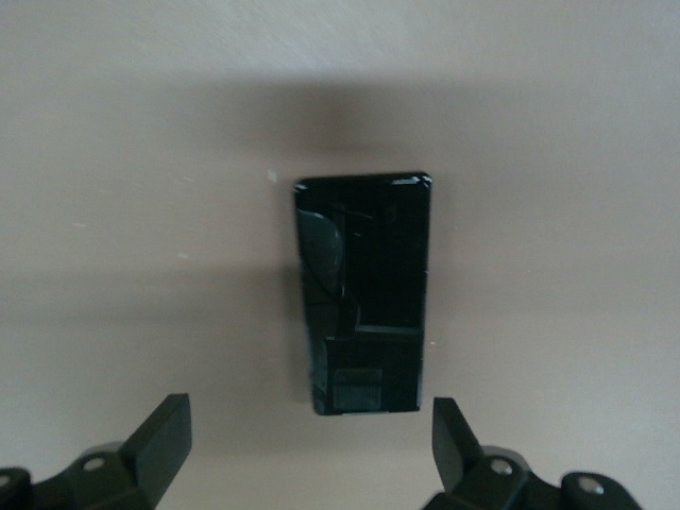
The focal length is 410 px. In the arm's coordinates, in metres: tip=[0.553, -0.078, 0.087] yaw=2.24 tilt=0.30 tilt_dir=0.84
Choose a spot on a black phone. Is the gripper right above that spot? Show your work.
Black phone: at (362, 223)
Where the gripper would land: (314, 306)
Offset right in the image ≈ 0.027 m
Offset up in the image ≈ 0.049 m
Image right, in the arm's axes = (cos(yaw), sin(yaw)) = (cos(2.24), sin(2.24)) = (-0.620, 0.784)
Image up, in the arm's axes = (-sin(yaw), cos(yaw)) = (-0.784, -0.620)
Move = offset right * image right + offset up * image up = 0.027 * (-0.620, 0.784) + 0.049 * (-0.784, -0.620) = (-0.055, -0.009) m
Target = tip + move = (0.553, -0.078) + (-0.055, -0.009) = (0.498, -0.087) m
Length of the move = sqrt((-0.055)^2 + (-0.009)^2) = 0.056 m
Lined up (within 0.02 m)? 0.056 >= 0.02, so no
